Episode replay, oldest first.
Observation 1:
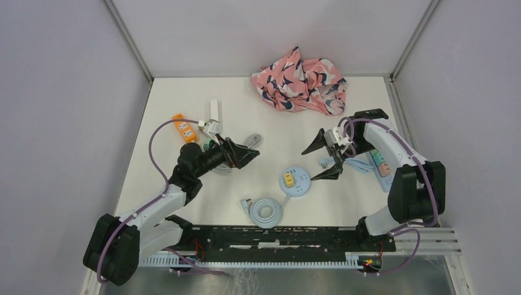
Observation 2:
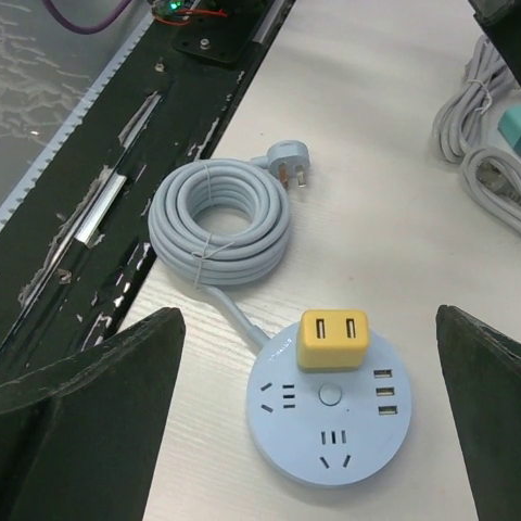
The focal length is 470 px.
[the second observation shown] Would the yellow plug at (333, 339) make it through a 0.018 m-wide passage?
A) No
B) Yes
A
